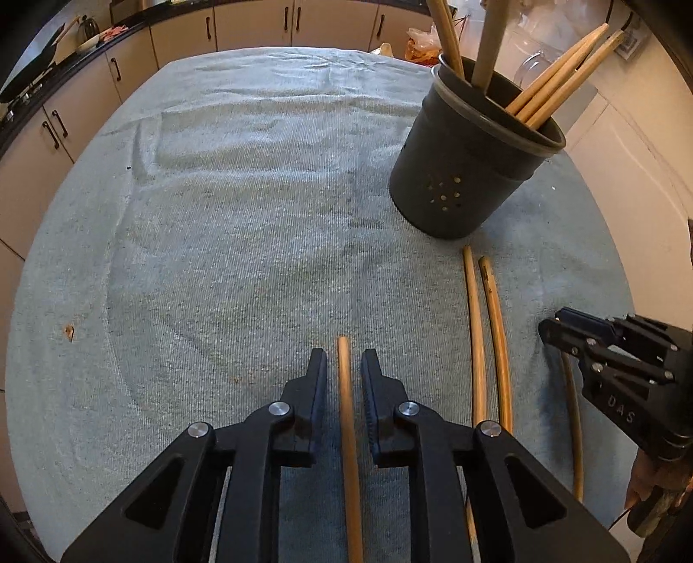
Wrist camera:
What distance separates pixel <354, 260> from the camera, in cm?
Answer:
15.2 cm
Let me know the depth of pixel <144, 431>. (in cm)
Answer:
9.6 cm
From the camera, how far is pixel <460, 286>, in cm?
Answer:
15.8 cm
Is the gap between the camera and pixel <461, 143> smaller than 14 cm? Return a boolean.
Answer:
true
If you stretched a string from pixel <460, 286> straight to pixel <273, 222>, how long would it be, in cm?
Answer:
12.2 cm
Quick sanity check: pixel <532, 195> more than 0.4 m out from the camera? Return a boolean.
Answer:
false
